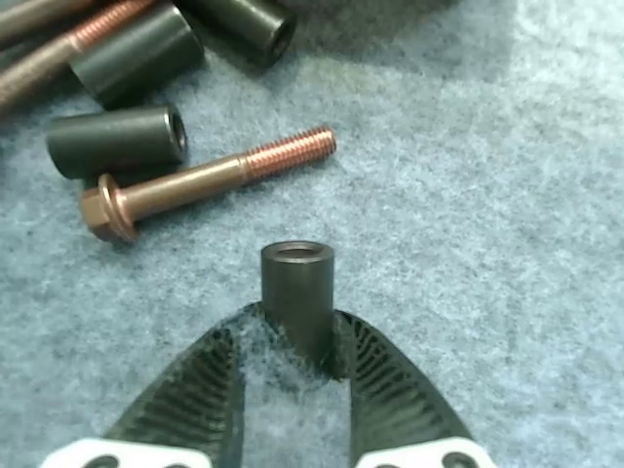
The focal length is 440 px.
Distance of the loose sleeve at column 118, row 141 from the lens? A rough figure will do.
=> Roughly 12 cm.
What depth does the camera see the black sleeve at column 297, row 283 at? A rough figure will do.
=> Roughly 10 cm.
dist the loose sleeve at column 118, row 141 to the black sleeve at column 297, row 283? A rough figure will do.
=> Roughly 7 cm.
